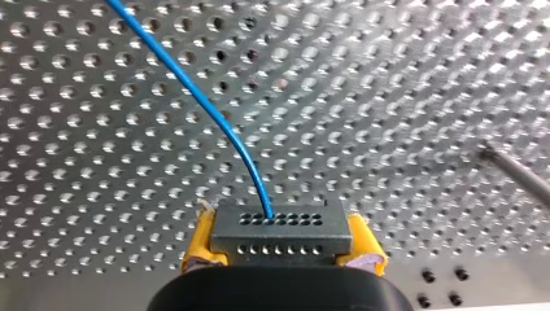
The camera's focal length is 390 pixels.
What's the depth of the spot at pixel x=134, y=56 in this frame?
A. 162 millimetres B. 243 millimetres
B
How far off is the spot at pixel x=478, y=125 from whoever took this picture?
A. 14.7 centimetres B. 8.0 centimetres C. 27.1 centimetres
C
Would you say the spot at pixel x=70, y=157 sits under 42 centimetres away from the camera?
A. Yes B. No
A
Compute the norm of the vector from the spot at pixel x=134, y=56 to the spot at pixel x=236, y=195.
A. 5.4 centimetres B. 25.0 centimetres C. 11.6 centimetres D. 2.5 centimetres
C
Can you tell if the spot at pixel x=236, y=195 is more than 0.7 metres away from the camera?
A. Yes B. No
B
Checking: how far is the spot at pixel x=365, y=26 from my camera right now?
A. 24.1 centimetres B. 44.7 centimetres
A
